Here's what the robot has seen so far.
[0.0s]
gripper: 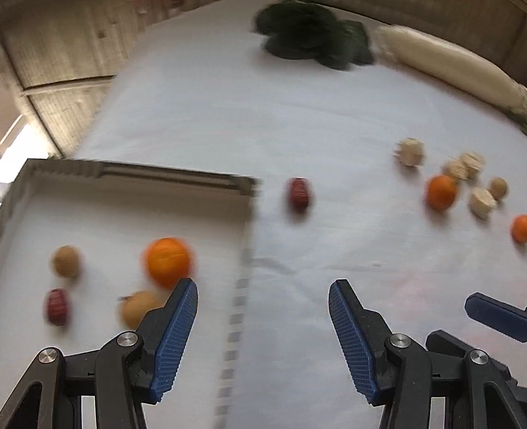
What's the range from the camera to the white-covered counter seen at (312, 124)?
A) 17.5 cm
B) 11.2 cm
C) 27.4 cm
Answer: C
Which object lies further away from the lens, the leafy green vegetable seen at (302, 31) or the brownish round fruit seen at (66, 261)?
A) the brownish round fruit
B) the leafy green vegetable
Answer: B
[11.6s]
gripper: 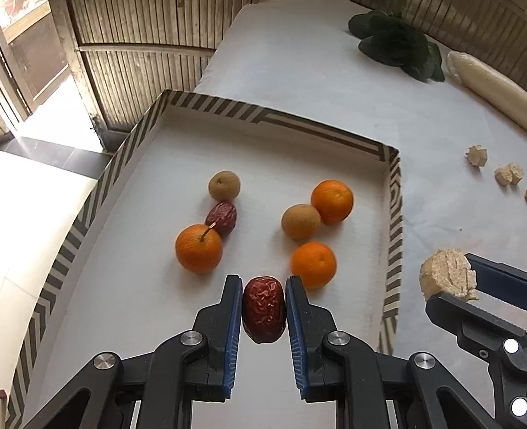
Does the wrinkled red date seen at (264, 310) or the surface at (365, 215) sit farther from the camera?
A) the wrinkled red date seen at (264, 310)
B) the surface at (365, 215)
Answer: B
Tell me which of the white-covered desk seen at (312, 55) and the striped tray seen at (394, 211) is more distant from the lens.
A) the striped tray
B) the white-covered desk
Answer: B
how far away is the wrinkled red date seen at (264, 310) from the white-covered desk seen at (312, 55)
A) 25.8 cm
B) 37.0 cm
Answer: B
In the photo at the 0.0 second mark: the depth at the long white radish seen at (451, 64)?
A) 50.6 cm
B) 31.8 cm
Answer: B
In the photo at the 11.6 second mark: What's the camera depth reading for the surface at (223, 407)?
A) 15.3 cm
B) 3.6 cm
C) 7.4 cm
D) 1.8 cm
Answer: A
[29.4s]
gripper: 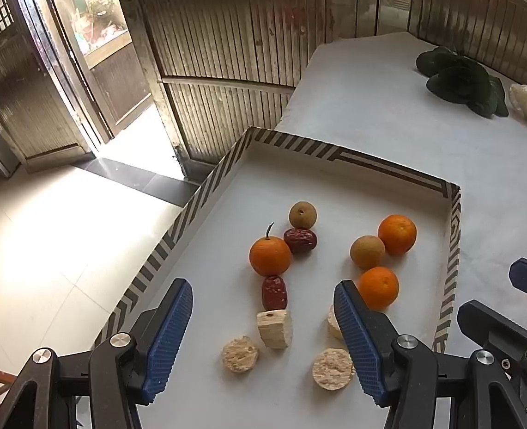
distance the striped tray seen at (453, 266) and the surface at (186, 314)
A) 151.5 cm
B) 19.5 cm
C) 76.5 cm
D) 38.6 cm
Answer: B
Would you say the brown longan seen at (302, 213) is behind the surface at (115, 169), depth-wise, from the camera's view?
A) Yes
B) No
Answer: B
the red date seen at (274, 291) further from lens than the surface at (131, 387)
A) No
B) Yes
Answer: B
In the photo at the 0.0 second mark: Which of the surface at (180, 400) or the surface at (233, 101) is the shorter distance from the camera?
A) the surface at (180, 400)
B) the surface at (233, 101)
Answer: A
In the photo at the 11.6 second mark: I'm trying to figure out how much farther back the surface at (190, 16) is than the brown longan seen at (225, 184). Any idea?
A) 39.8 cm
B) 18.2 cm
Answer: A
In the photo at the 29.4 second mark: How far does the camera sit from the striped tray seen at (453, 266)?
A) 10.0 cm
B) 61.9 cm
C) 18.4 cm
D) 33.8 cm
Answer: C
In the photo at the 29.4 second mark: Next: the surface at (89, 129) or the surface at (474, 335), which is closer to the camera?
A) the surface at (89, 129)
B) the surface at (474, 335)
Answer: B
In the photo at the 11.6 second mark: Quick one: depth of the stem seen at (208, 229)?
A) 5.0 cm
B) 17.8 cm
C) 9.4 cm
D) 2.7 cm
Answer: B
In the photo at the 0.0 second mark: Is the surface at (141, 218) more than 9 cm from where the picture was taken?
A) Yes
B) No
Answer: A
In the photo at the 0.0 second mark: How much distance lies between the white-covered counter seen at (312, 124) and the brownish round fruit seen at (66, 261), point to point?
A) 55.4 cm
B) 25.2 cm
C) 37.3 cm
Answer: B
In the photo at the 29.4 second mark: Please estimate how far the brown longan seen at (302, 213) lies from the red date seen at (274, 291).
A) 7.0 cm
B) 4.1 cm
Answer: A
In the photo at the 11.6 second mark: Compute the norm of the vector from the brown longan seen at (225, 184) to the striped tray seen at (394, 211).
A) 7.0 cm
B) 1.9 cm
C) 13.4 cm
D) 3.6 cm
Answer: C
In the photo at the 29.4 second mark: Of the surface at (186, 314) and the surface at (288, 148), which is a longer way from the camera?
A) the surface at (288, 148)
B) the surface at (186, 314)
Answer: A
